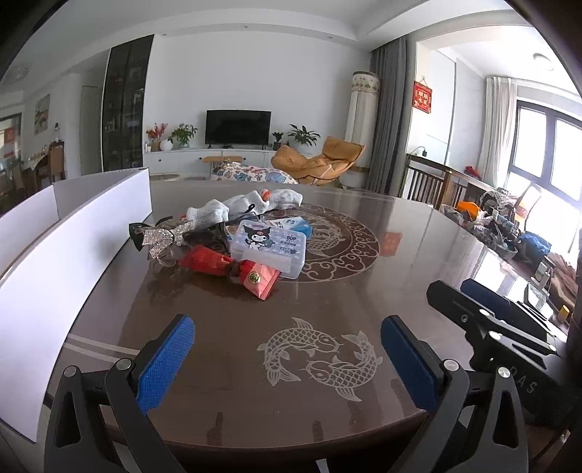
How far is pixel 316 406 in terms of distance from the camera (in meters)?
0.146

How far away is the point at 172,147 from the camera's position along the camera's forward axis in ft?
8.716

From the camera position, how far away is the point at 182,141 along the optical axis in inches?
104.18

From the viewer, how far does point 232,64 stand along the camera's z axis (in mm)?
2199

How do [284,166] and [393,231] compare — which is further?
[284,166]

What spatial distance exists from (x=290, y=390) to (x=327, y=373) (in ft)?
0.121

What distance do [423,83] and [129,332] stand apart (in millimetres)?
3154

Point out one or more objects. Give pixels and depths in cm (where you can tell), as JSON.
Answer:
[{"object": "table", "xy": [418, 262], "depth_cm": 36.5}, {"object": "long white container", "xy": [73, 262]}]

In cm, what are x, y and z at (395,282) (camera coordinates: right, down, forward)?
(16.7, 4.3, 30.5)

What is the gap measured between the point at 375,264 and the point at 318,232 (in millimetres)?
128

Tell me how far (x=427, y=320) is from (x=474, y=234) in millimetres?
822

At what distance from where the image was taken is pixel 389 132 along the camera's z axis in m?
2.256

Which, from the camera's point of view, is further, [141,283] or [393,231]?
[393,231]

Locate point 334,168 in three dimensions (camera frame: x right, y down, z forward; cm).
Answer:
(48.7, -83.8, 206.6)

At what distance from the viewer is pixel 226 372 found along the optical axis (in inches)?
6.56

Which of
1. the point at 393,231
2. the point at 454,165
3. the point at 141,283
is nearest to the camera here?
the point at 141,283

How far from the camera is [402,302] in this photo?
266 mm

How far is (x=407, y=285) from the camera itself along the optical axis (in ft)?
0.989
